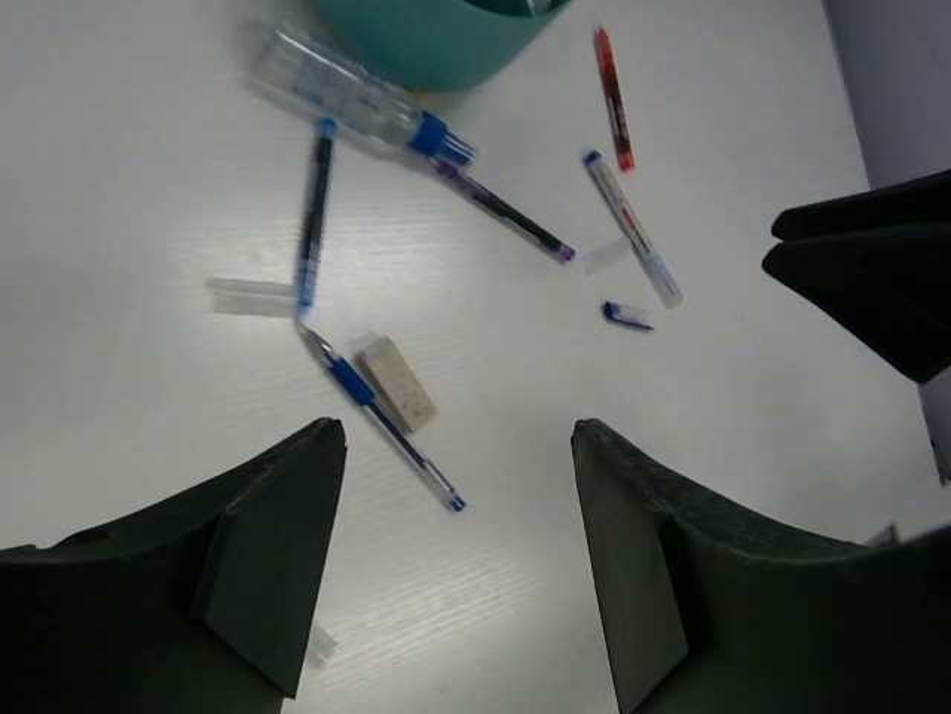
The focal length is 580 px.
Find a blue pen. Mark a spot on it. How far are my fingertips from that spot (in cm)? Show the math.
Where the fingertips would meet: pixel (456, 428), depth ≈ 14.9 cm
Blue pen: pixel (348, 378), depth ≈ 31.2 cm
Ahead = object depth - fingertip depth = 31.2 - 14.9 = 16.3 cm
Right of the fingertips ≈ -6.4 cm
Down from the fingertips ≈ -0.9 cm
Straight-line distance = √(ahead² + right² + down²) = √(16.3² + (-6.4)² + (-0.9)²) = 17.5 cm
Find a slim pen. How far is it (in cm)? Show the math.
Location: (448, 171)
Opposite edges: (432, 162), (571, 258)
Size in pixels = √((571 - 432)² + (258 - 162)²) = 169 px
Actual size ≈ 11.5 cm
Depth = focal length · actual size / size in pixels = 580 · 11.5 / 169 = 39.5 cm
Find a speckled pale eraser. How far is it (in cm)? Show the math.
Location: (381, 363)
Opposite edges: (370, 344), (422, 426)
Size in pixels = √((422 - 370)² + (426 - 344)²) = 97 px
Actual size ≈ 5.5 cm
Depth = focal length · actual size / size in pixels = 580 · 5.5 / 97 = 32.9 cm
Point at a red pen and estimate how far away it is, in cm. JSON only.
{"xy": [602, 45], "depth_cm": 45.4}
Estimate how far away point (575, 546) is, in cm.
38.2
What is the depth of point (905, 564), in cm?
3.9
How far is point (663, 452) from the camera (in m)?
0.434
